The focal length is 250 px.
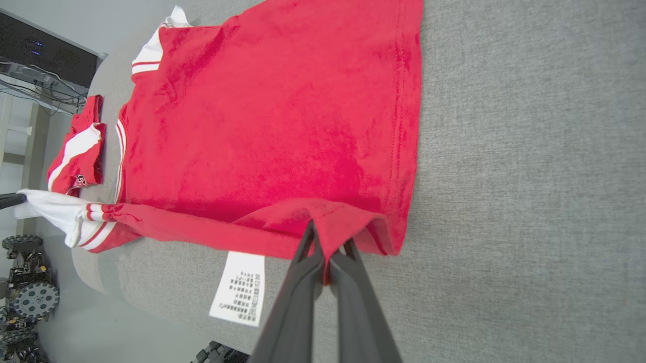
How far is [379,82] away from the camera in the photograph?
17.8cm

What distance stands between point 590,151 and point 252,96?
249mm

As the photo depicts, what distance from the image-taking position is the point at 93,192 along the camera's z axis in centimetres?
41.9

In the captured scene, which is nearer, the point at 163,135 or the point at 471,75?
the point at 471,75

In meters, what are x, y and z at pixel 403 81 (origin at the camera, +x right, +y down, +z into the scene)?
(0.054, -0.082, 0.170)

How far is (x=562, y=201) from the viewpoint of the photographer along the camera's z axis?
131mm

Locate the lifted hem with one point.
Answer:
[336,219]

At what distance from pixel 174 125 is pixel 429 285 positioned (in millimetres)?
315

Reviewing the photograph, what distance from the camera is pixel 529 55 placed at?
0.142m

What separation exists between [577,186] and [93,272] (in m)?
0.628

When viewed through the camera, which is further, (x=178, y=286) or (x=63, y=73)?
(x=63, y=73)

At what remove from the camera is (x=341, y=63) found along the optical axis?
0.195m

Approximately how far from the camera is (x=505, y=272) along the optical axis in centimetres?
14.2

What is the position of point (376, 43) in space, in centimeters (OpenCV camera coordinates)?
(3.9, -11.7, 18.2)

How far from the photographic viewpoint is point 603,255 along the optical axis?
122 mm

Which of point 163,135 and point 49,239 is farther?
point 49,239

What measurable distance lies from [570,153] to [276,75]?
0.220m

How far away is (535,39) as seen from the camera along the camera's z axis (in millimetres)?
142
